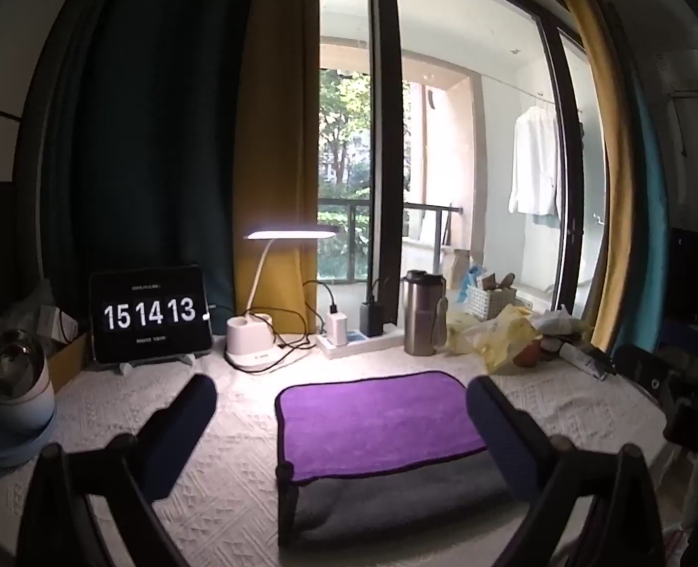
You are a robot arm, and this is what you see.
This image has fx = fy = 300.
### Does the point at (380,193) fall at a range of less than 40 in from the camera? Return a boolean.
True

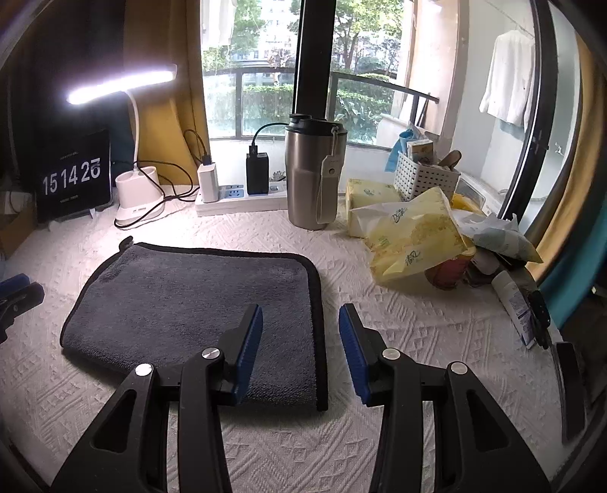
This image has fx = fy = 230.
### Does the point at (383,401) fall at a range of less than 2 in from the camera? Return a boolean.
False

